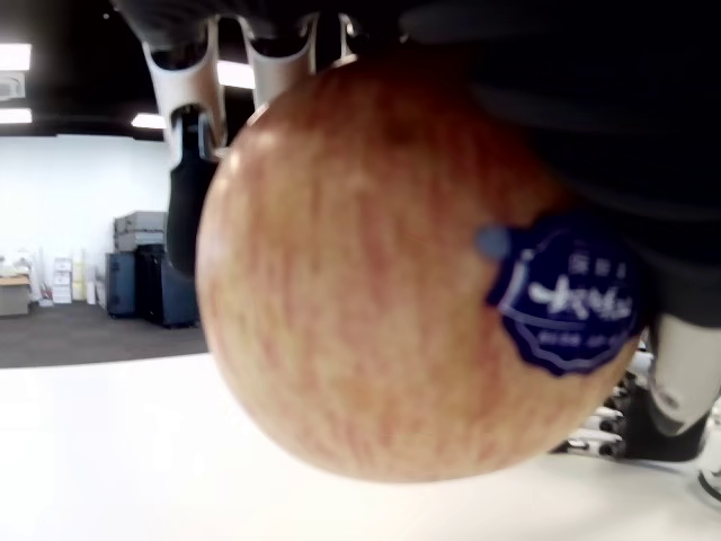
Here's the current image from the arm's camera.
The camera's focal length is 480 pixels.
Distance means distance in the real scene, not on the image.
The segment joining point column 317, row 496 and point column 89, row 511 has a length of 14.9 cm.
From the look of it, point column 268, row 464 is 31.5 cm from the camera.
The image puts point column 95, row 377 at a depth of 47.9 cm.
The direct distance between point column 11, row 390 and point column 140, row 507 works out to 29.3 cm.
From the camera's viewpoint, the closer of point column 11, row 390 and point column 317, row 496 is point column 317, row 496.
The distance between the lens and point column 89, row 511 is 21.5 cm.
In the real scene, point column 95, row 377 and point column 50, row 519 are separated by 31.4 cm, point to point.
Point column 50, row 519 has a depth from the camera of 19.3 cm.
